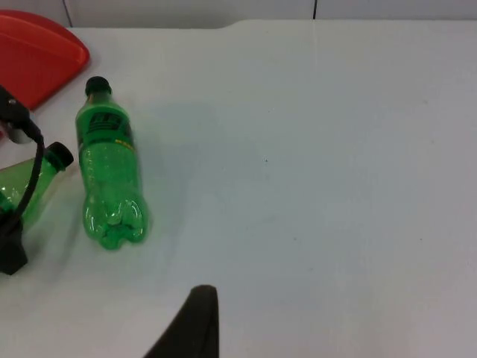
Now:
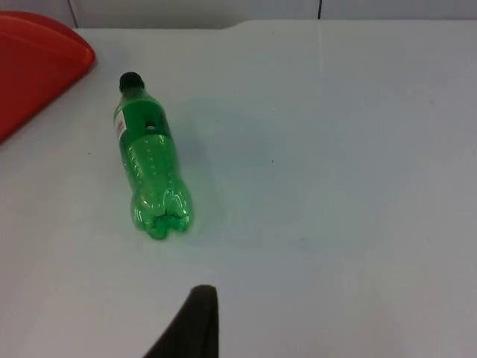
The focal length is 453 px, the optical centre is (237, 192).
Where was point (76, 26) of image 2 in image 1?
[70, 25]
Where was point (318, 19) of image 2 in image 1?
[313, 18]
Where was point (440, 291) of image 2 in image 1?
[437, 292]
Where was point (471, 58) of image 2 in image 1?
[467, 58]
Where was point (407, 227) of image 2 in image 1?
[403, 227]
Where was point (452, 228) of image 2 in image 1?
[448, 228]
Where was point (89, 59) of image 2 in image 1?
[83, 58]
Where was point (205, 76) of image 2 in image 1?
[200, 75]
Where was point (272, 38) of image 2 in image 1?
[268, 37]
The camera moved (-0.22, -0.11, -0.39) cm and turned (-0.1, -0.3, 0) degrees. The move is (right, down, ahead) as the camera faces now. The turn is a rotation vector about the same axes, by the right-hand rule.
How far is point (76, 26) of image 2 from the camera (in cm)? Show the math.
Match in image 1: (70, 25)
Lens distortion: small
Corrected for the turn = (70, 25) rotated by (0.1, 0.3, 0) degrees = (73, 24)
Shift in x = 73 − 76 = -3 px, too small to triangulate
Estimated depth ≈ 75.3 cm
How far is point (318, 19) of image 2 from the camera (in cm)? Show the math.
Match in image 1: (313, 18)
Lens distortion: small
Corrected for the turn = (313, 18) rotated by (0.1, 0.3, 0) degrees = (315, 17)
Shift in x = 315 − 318 = -3 px, too small to triangulate
Estimated depth ≈ 72.3 cm
